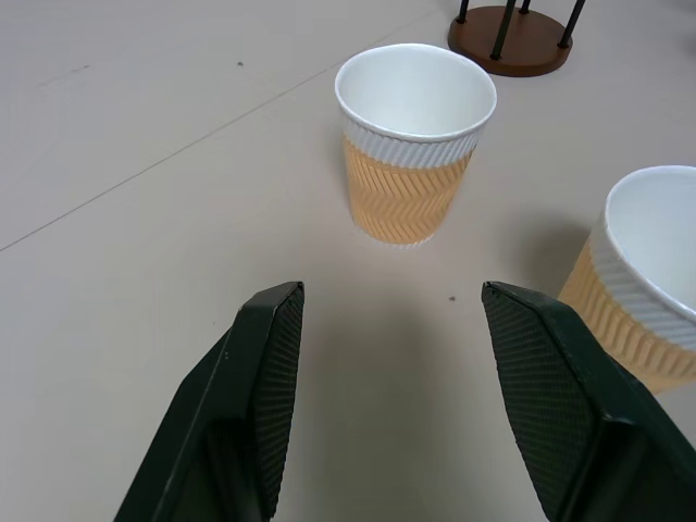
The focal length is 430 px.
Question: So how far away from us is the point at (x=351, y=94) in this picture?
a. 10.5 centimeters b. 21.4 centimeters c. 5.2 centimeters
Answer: b

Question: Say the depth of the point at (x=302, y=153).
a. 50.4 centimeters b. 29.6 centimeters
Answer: b

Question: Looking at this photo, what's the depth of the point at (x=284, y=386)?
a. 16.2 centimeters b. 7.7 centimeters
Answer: b

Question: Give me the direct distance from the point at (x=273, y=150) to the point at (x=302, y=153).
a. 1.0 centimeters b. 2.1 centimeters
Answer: b

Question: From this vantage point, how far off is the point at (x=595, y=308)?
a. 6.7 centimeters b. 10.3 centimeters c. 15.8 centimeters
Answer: c

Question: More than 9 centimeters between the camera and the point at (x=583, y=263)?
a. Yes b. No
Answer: a

